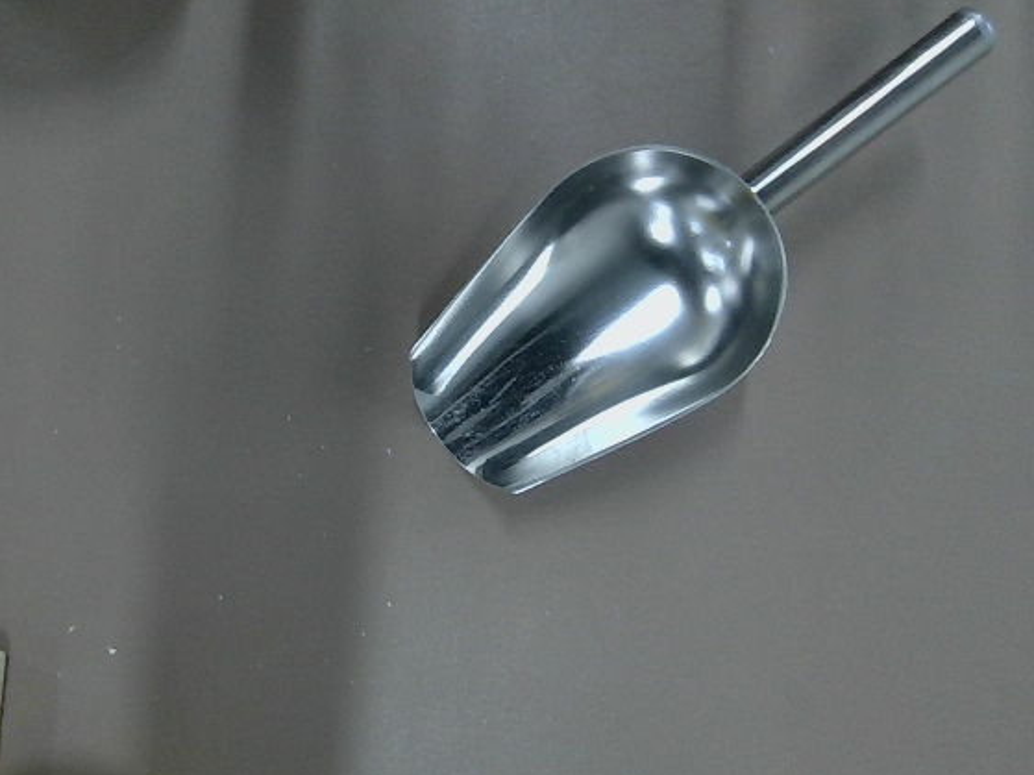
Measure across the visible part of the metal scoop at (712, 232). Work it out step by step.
True size ≈ 7.9 cm
Opposite edges: (667, 148), (769, 339)
Size in the image = √((769 - 667)² + (339 - 148)²) = 217 px
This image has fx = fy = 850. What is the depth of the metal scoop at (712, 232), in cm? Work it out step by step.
Depth = focal length × true size / size in the image = 850 × 7.9 / 217 = 30.9 cm
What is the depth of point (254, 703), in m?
0.357
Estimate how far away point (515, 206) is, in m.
0.353
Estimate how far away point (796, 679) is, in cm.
34.7
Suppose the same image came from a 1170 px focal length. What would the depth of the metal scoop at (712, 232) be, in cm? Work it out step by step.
Depth = focal length × true size / size in the image = 1170 × 7.9 / 217 = 42.6 cm
